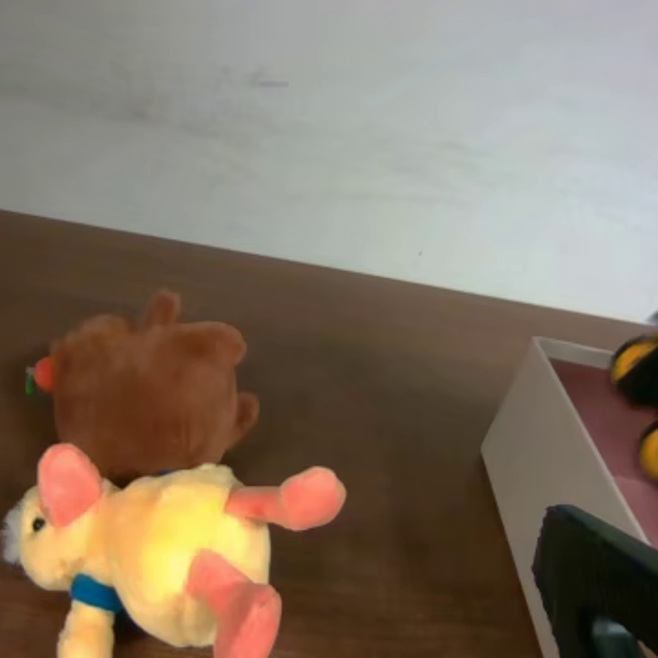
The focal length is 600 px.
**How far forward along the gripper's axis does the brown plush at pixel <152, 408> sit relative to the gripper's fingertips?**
It's 172 millimeters.

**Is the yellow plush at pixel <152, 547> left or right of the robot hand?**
Left.

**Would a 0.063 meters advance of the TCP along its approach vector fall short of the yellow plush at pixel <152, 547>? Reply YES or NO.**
YES.

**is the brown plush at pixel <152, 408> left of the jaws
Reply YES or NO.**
YES.

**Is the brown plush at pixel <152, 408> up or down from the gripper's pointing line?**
You'd move down.

